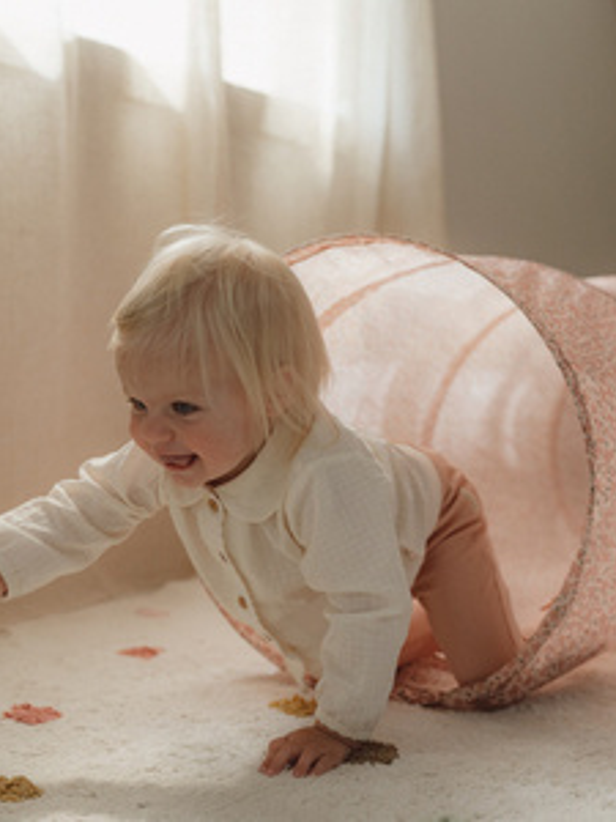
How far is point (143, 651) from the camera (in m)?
1.463
